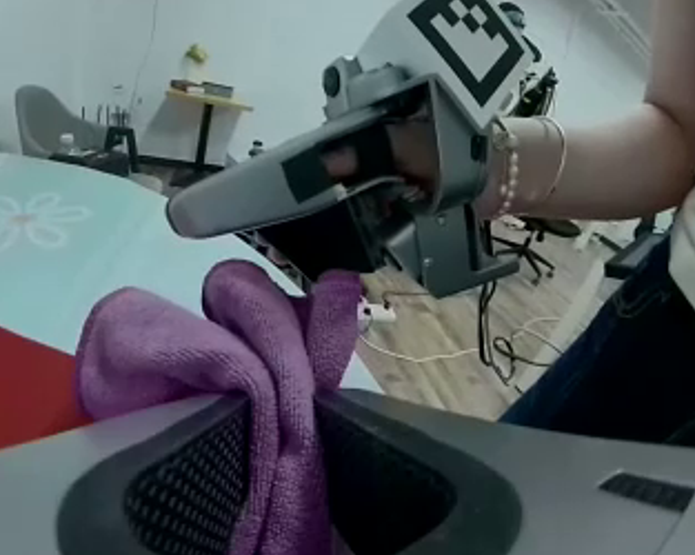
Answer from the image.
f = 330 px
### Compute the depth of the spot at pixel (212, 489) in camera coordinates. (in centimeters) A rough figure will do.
8 centimeters

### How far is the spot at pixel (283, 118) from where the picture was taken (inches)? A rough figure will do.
98 inches

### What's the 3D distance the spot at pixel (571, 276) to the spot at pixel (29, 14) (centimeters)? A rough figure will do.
441 centimeters

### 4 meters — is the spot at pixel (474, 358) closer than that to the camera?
Yep

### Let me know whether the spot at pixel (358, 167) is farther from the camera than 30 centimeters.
Nope

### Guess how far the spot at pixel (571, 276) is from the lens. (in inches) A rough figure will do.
127 inches

